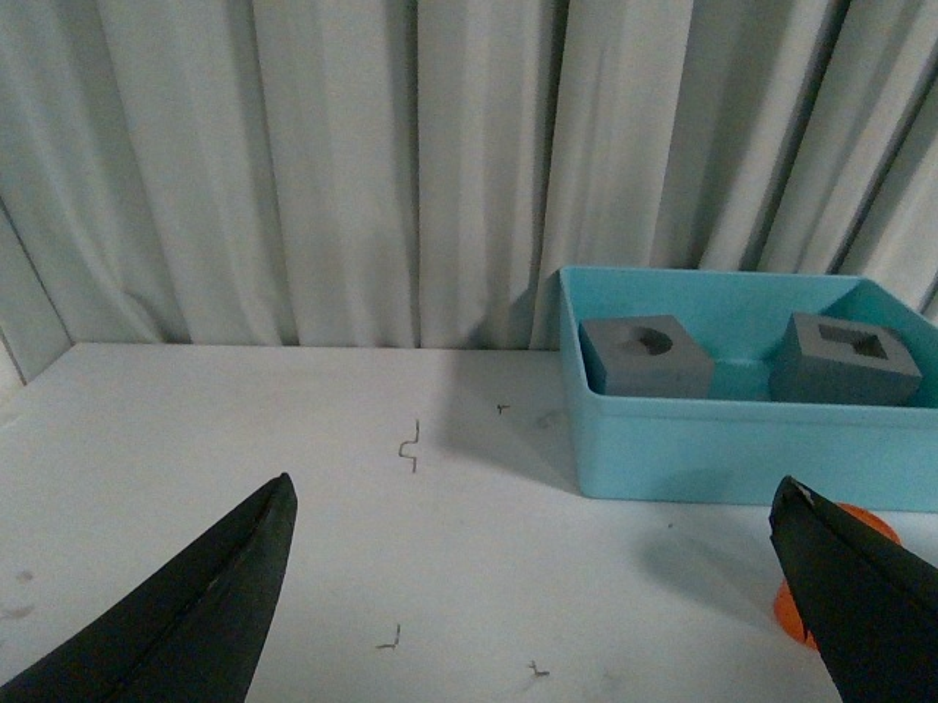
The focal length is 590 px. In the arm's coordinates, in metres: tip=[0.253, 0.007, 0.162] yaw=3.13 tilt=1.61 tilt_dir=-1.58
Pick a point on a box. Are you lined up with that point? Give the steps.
Box: pixel (704, 447)
Going straight down, the gripper lands: below the picture
Offset right in the picture ~ 0.169 m
Offset up in the picture ~ 0.263 m
Picture right, in the arm's axes = (cos(yaw), sin(yaw)) = (cos(3.13), sin(3.13)) = (-1.000, 0.012)
Picture up, in the arm's axes = (-sin(yaw), cos(yaw)) = (-0.012, -1.000)
Move = offset right * picture right + offset up * picture up = 0.169 * (-1.000, 0.012) + 0.263 * (-0.012, -1.000) = (-0.172, -0.261) m
Target = tip + move = (0.253, 0.007) + (-0.172, -0.261) = (0.081, -0.254) m
Length of the move = sqrt((-0.172)**2 + (-0.261)**2) = 0.313 m
Lined up (within 0.02 m)? 0.313 >= 0.02, so no
